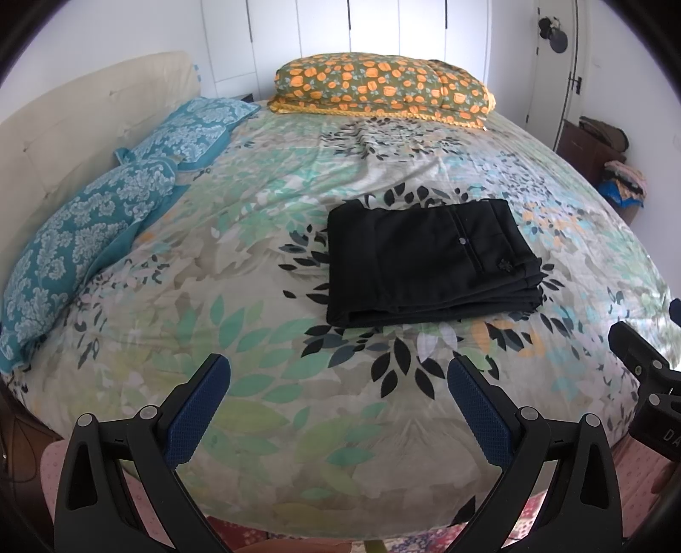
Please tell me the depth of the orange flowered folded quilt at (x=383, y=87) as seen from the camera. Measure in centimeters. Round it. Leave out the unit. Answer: 80
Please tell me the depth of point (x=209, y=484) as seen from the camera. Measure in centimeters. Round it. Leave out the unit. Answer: 19
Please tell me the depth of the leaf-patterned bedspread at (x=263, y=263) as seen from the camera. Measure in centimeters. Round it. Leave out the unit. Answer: 41
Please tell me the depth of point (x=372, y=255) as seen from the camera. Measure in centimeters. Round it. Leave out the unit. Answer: 36
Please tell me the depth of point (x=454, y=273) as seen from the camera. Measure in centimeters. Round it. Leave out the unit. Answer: 31
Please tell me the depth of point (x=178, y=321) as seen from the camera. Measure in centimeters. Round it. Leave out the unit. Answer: 34
